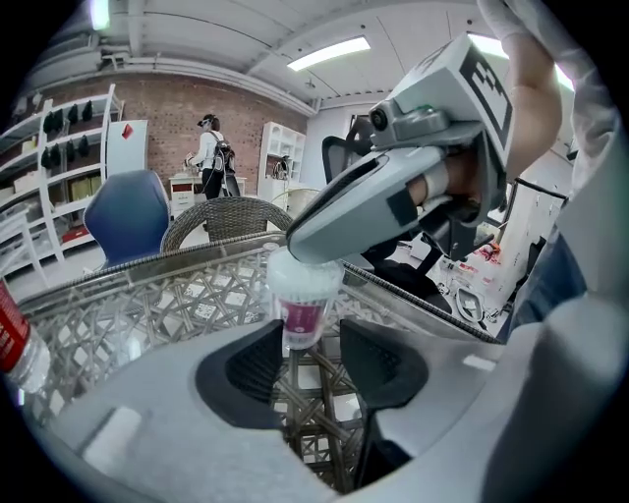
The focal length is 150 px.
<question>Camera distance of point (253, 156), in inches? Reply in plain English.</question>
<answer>From the viewpoint of this photo, point (253, 156) is 107.6 inches away.</answer>
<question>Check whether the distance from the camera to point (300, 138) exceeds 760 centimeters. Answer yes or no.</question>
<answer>No</answer>
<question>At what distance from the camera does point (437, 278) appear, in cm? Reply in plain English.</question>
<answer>Measured from the camera, point (437, 278) is 147.3 centimeters away.</answer>
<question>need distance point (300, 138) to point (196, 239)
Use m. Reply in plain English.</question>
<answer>In the real scene, point (300, 138) and point (196, 239) are separated by 3.151 meters, point to point.</answer>
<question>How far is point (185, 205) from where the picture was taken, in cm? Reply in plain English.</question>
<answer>The estimated depth of point (185, 205) from the camera is 169.4 centimeters.</answer>
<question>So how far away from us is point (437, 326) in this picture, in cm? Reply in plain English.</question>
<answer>From the lens, point (437, 326) is about 16.1 centimeters away.</answer>
